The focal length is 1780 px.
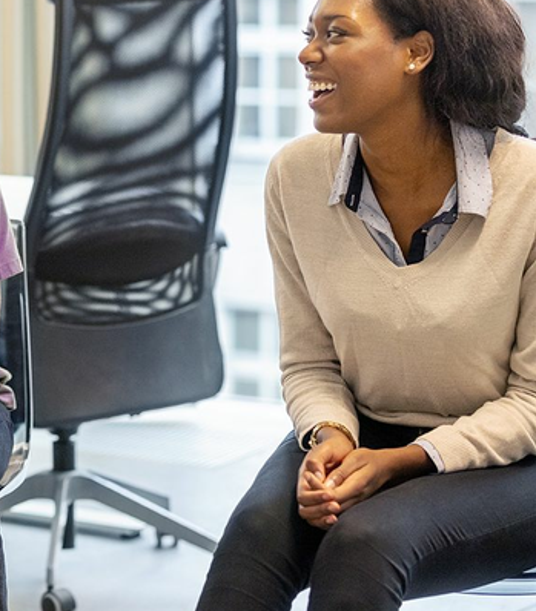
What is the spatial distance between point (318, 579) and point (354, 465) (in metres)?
0.15

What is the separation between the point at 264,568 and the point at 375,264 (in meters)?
0.39

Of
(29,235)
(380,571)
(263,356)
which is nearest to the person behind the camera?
(380,571)

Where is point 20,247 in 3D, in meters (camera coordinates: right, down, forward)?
(-0.36, -0.08, 2.61)

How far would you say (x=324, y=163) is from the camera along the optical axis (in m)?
2.13

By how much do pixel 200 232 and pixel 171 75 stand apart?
0.28m

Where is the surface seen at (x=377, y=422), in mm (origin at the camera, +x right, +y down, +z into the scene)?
(130, 140, 2154)

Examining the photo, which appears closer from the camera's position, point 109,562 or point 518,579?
point 518,579

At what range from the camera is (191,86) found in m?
2.94

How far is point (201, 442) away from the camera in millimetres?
4000

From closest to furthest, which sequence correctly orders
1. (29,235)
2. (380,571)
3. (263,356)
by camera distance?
(380,571) < (29,235) < (263,356)

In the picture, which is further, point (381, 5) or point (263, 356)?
point (263, 356)

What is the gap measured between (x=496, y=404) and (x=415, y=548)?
238 millimetres

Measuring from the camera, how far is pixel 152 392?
299 cm

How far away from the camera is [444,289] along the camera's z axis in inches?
80.1

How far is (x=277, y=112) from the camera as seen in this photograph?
4.22m

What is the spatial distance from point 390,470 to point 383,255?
0.26 metres

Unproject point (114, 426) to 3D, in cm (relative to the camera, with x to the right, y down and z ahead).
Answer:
(-36, 28, 414)

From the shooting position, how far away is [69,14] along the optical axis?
279 cm

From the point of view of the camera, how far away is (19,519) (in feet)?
11.0

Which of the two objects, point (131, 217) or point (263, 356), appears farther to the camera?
point (263, 356)

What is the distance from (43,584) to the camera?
304 cm

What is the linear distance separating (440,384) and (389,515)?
0.24m
